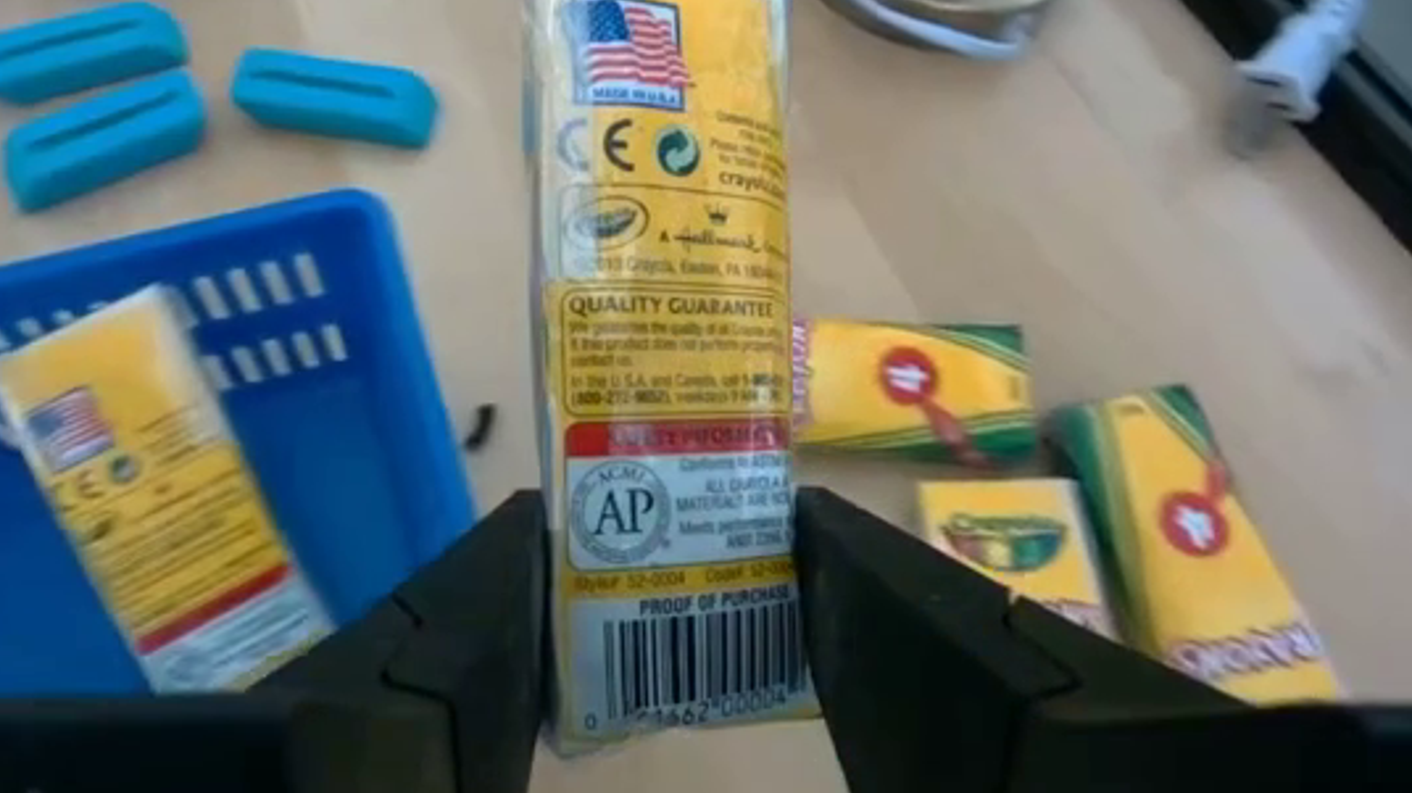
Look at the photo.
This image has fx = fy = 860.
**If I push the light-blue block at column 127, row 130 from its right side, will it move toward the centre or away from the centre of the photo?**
away from the centre

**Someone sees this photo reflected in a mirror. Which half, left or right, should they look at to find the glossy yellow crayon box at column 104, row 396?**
right

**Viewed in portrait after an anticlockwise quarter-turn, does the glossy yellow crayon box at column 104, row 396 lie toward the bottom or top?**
bottom

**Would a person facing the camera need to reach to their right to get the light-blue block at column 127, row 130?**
yes

